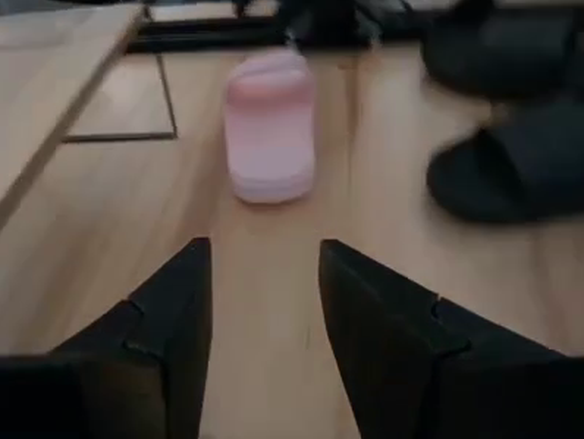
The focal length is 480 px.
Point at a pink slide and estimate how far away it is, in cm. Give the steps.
Pixel: (270, 85)
Opposite edges: (225, 127), (313, 127)
Size in the image = 313 - 225 = 88 px
Actual size ≈ 8.8 cm
Depth = focal length × actual size / size in the image = 480 × 8.8 / 88 = 48.0 cm
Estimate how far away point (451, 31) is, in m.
0.542
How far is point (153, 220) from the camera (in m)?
0.434
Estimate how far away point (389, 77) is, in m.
0.562
